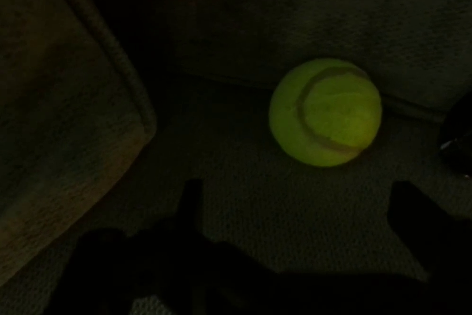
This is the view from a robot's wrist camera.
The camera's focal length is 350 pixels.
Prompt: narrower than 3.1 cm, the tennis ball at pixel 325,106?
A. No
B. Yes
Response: A

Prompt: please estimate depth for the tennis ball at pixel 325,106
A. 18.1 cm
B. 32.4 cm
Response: A

